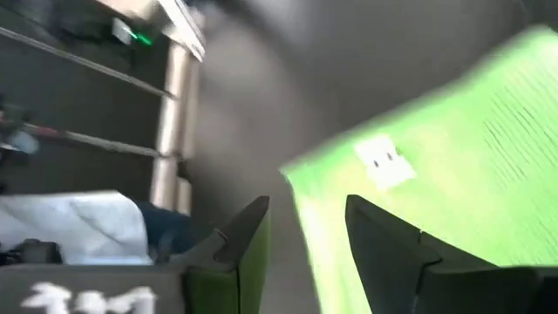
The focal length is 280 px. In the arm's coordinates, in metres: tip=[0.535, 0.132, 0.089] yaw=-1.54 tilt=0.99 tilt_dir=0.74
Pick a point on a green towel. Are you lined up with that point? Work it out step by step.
Green towel: pixel (472, 134)
Going straight down, the gripper lands at: (398, 222)
Offset right in the picture ≈ 0.045 m
Offset up in the picture ≈ 0.042 m
Picture right, in the arm's axes = (cos(yaw), sin(yaw)) = (cos(-1.54), sin(-1.54)) = (0.031, -1.000)
Picture up, in the arm's axes = (-sin(yaw), cos(yaw)) = (1.000, 0.031)
Move = offset right × picture right + offset up × picture up = 0.045 × (0.031, -1.000) + 0.042 × (1.000, 0.031) = (0.043, -0.044) m
Goal = tip + move = (0.535, 0.132) + (0.043, -0.044) = (0.578, 0.088) m
Distance to move = √(0.043² + (-0.044)²) = 0.062 m
Lined up (within 0.02 m)? 0.062 ≥ 0.02, so no
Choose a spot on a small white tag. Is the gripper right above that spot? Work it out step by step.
Small white tag: pixel (390, 171)
Going straight down, the gripper lands at: (398, 222)
Offset right in the picture ≈ -0.001 m
Offset up in the picture ≈ 0.031 m
Picture right, in the arm's axes = (cos(yaw), sin(yaw)) = (cos(-1.54), sin(-1.54)) = (0.031, -1.000)
Picture up, in the arm's axes = (-sin(yaw), cos(yaw)) = (1.000, 0.031)
Move = offset right × picture right + offset up × picture up = -0.001 × (0.031, -1.000) + 0.031 × (1.000, 0.031) = (0.031, 0.002) m
Goal = tip + move = (0.535, 0.132) + (0.031, 0.002) = (0.566, 0.134) m
Distance to move = √(0.031² + 0.002²) = 0.031 m
Lined up (within 0.02 m)? 0.031 ≥ 0.02, so no
